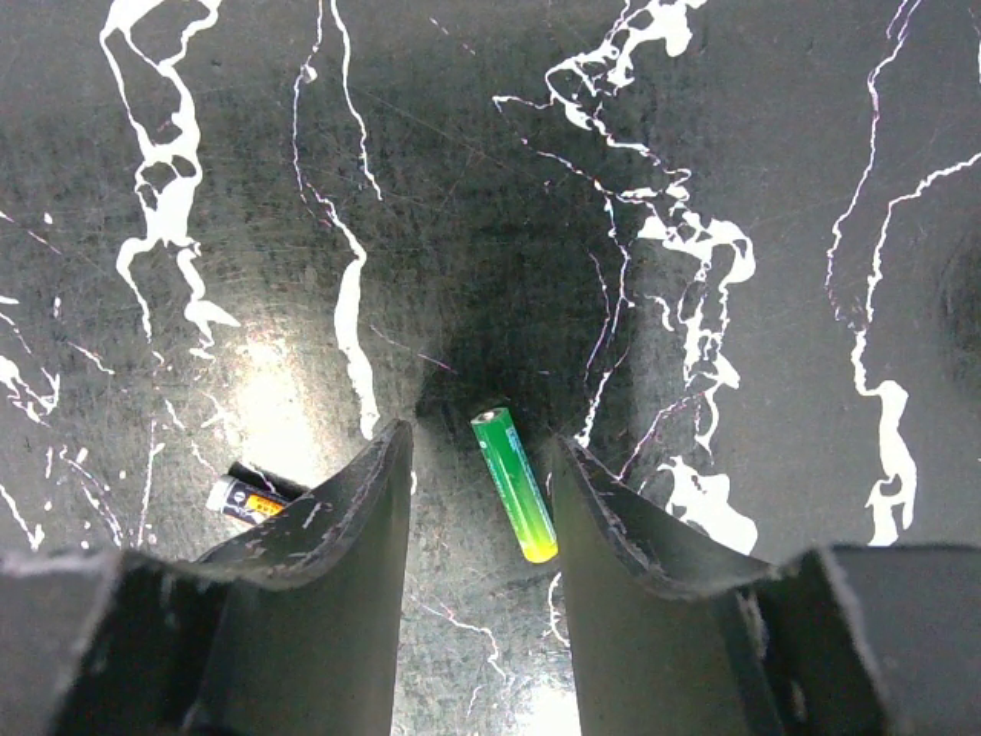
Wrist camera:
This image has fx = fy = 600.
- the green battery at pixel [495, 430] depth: 15 centimeters
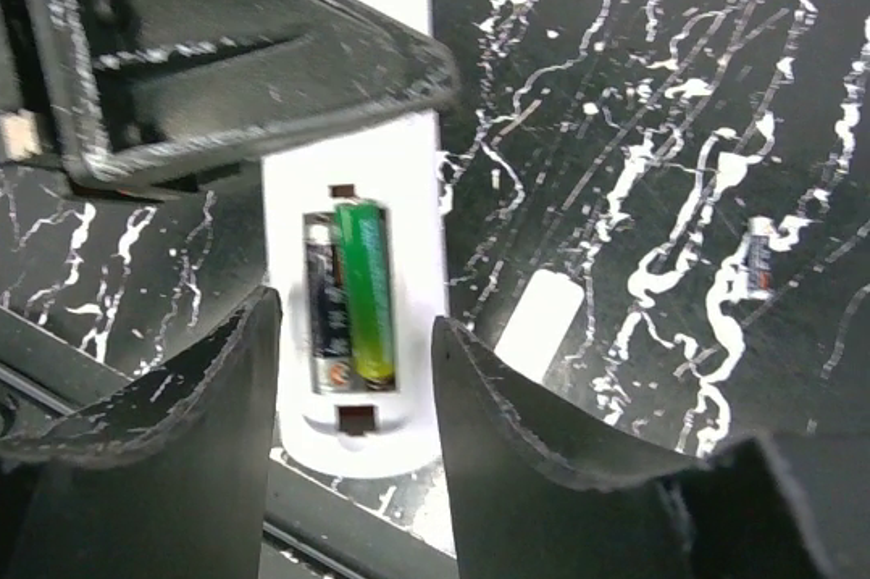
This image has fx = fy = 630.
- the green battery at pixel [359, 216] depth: 15 centimeters
